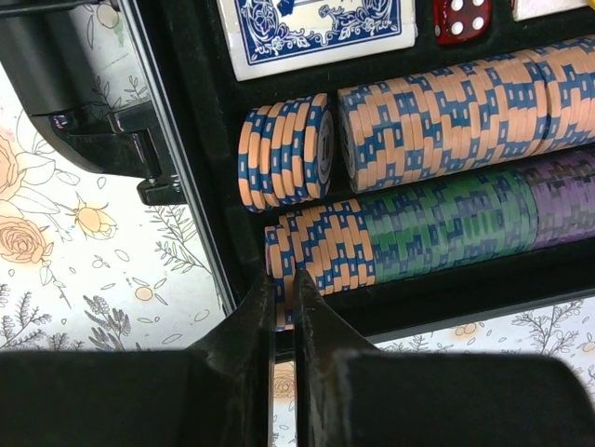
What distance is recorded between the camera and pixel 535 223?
161 millimetres

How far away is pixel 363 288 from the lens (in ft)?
0.585

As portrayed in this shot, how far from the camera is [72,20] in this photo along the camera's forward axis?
148mm

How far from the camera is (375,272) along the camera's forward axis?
0.532 feet

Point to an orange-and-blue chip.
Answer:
(279, 301)

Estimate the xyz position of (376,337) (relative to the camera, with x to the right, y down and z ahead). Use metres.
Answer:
(0.034, 0.050, 0.175)

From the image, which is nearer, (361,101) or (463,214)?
(361,101)

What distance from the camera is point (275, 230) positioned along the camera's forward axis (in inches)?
6.26

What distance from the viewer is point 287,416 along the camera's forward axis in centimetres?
11.6

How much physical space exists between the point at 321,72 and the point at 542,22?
81mm

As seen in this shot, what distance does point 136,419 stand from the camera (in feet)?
0.099

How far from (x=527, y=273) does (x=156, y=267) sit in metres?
0.179

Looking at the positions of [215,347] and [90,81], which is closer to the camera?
[215,347]

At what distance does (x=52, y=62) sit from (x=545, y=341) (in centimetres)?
31.0

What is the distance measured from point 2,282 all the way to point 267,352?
0.628 ft

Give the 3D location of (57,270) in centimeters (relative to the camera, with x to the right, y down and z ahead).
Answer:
(-12.2, 2.4, 19.9)

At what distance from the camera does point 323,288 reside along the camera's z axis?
0.163 m

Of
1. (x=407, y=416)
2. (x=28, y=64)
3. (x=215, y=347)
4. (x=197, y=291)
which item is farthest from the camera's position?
(x=197, y=291)
